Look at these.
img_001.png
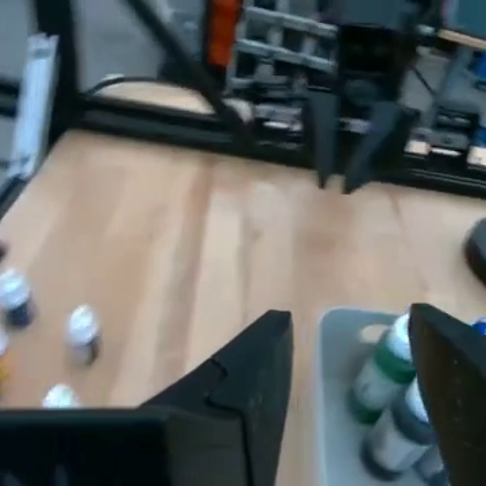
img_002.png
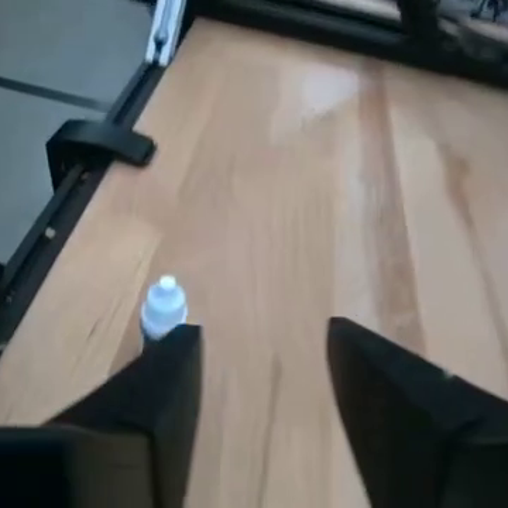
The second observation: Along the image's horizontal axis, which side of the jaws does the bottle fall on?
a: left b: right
a
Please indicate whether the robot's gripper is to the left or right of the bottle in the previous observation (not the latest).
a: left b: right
a
